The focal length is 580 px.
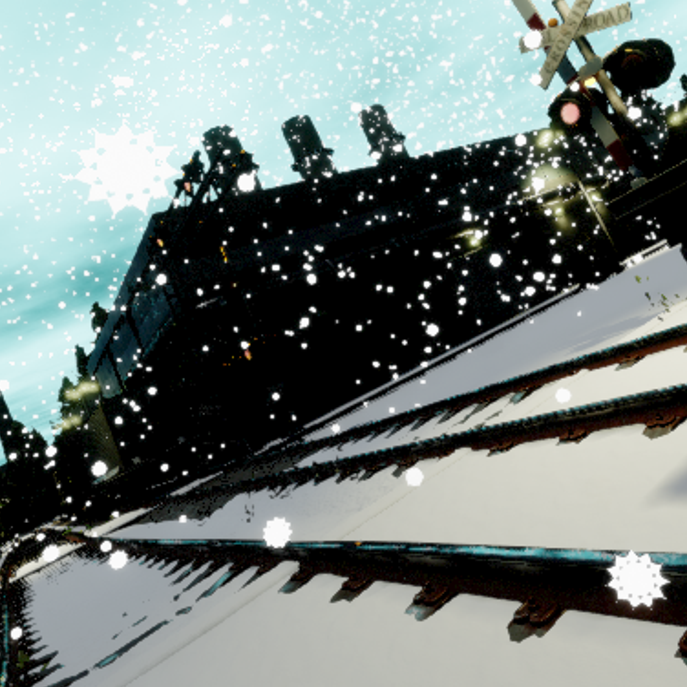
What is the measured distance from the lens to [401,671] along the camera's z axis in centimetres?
265

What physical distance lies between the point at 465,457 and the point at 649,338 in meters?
2.40

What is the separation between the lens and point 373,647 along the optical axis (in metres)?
2.94

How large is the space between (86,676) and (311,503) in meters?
3.52

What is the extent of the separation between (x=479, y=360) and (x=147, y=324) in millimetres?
20375

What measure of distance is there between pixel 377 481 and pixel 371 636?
13.1ft

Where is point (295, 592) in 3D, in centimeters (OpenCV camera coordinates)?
(-31, 166, 430)

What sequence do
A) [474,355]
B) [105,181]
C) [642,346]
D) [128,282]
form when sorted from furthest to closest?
[128,282]
[474,355]
[642,346]
[105,181]

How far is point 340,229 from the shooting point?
97.9 feet

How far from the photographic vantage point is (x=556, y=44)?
340 inches

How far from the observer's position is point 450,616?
2856mm

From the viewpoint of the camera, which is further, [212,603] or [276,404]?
[276,404]

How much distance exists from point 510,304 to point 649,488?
107 ft

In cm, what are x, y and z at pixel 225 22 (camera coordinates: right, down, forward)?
(-173, -473, 813)

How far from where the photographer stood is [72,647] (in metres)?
6.42

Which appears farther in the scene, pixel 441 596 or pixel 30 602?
pixel 30 602

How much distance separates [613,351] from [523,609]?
4.79 m

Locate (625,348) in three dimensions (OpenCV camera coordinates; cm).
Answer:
(316, 2, 642)

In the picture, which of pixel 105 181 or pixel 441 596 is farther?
pixel 441 596

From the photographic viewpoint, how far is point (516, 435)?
5.30m

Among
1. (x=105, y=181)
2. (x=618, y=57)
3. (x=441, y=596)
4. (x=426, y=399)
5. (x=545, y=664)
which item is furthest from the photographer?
(x=426, y=399)

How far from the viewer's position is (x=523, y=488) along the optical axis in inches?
159

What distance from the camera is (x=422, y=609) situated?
3059 mm
